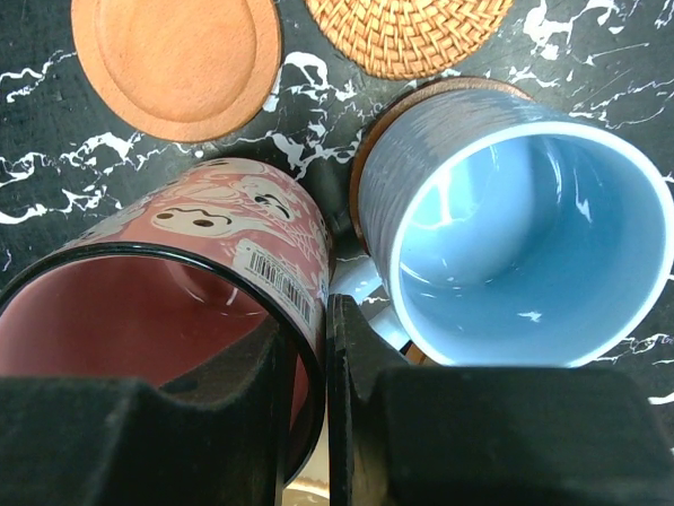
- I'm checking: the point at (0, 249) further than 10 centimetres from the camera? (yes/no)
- Yes.
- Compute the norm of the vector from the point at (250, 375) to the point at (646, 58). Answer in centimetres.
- From the point at (250, 375) to the point at (646, 58) it is 24 centimetres.
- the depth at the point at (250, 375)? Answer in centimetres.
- The camera sees the point at (250, 375) at a depth of 8 centimetres.
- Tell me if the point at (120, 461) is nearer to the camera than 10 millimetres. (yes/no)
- No.
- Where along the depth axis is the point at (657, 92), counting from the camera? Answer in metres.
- Seen from the camera, the point at (657, 92) lies at a depth of 0.21 metres.
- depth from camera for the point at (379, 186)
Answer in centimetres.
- From where the picture was taken, the point at (379, 186) is about 17 centimetres away.
